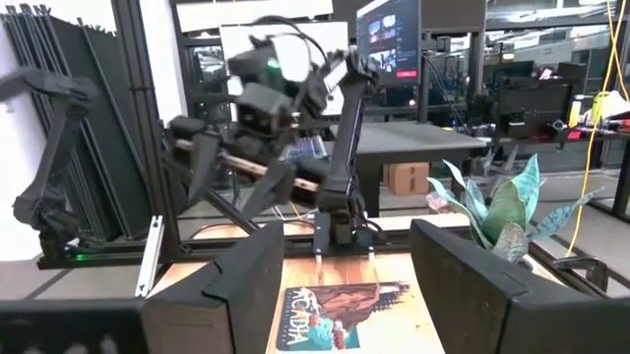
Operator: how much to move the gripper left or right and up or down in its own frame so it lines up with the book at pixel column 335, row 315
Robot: 0.9cm to the right and 30.9cm down
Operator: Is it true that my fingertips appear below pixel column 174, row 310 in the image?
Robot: no
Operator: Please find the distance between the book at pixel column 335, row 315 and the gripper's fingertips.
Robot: 41.5cm
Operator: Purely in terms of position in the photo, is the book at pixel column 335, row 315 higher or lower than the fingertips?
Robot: lower
